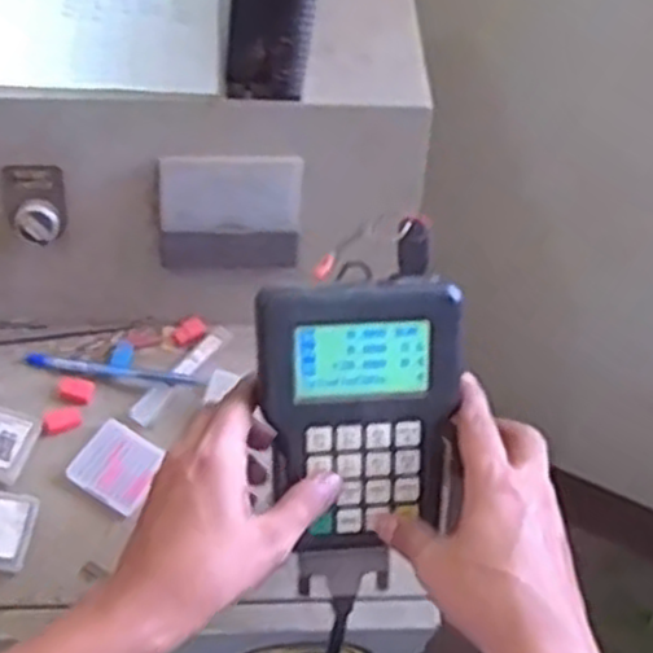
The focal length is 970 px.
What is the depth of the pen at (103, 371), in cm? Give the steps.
Opposite edges: (23, 359), (202, 384)
Physical size across the line of sight ≈ 13.2 cm
Size in the image = √((202 − 23)² + (384 − 359)²) = 181 px
Depth = focal length × physical size / size in the image = 970 × 13.2 / 181 = 70.7 cm
